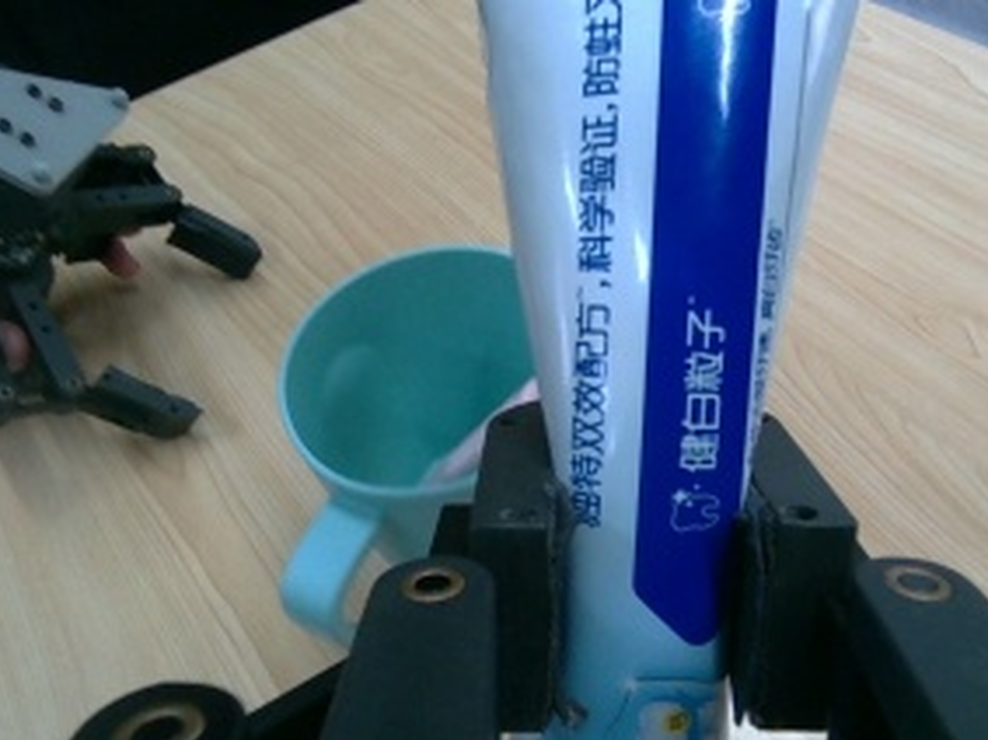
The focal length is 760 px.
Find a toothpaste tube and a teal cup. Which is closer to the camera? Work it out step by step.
Toothpaste tube: pixel (661, 95), depth ~ 6.5 cm
Teal cup: pixel (410, 354), depth ~ 25.1 cm
Compare the depths: 6.5 < 25.1
Closer to the camera: toothpaste tube
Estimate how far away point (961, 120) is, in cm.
41.3
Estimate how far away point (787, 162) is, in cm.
6.8
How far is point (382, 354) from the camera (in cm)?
24.5
